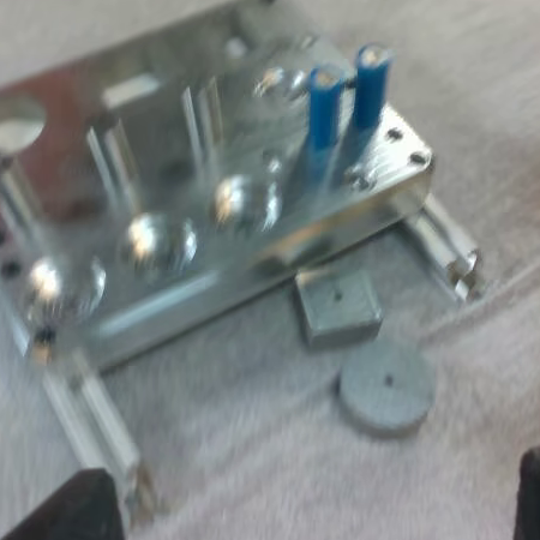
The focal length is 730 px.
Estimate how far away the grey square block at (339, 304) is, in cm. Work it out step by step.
Real size ≈ 4.2 cm
Endpoints: (301, 311), (377, 299)
Size in the image = √((377 − 301)² + (311 − 299)²) = 77 px
Depth = focal length × real size ÷ size in the image = 730 × 4.2 ÷ 77 = 39.8 cm
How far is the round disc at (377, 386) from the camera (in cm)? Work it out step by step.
Real size ≈ 4.8 cm
Endpoints: (341, 376), (432, 403)
Size in the image = √((432 − 341)² + (403 − 376)²) = 95 px
Depth = focal length × real size ÷ size in the image = 730 × 4.8 ÷ 95 = 36.9 cm
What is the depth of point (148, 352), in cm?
41.4
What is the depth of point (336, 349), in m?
0.41
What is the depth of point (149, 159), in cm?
41.2
